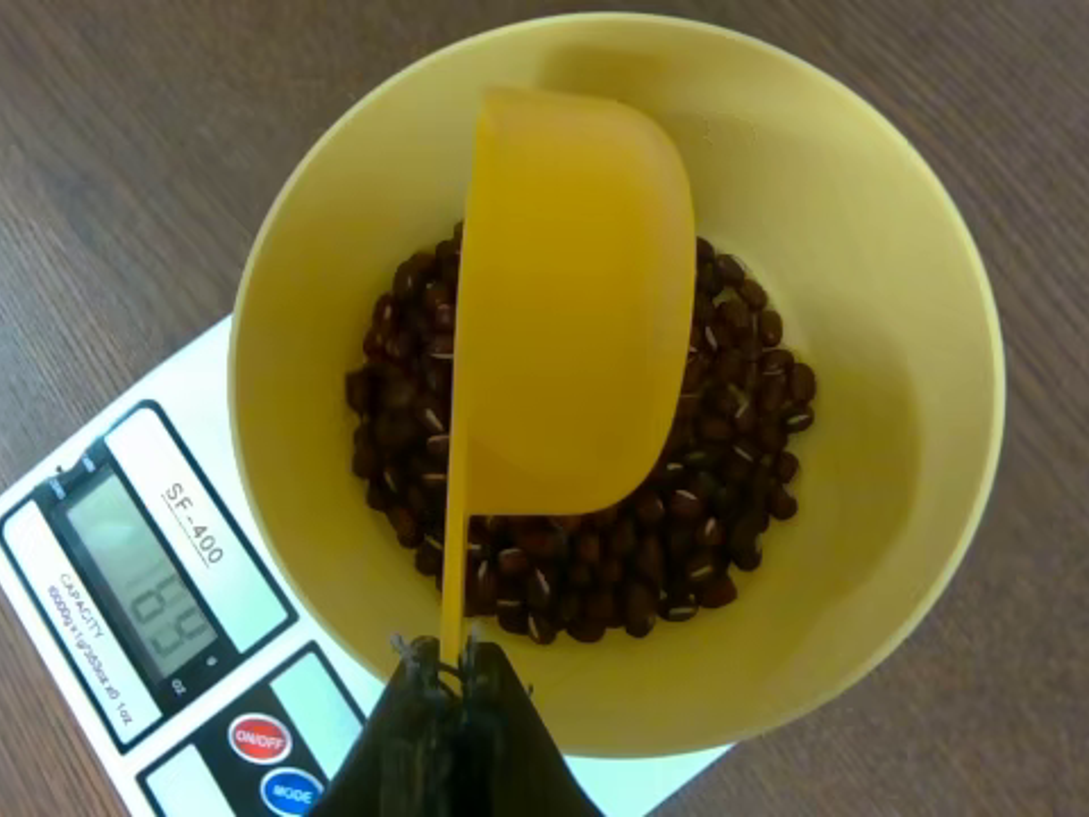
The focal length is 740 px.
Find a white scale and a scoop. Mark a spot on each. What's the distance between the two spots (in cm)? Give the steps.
White scale: at (216, 693), depth ≈ 17.3 cm
Scoop: at (575, 287), depth ≈ 10.3 cm
Difference across the image ≈ 11.2 cm
Depth difference = 17.3 - 10.3 = 7.0 cm
Total distance = sqrt(difference across the image^2 + depth difference^2) = sqrt(11.2^2 + 7.0^2) = 13.2 cm
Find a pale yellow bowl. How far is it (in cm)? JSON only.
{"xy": [822, 203], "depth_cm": 13.0}
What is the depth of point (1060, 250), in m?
0.198
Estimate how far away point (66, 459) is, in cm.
18.8
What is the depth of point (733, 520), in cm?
14.4
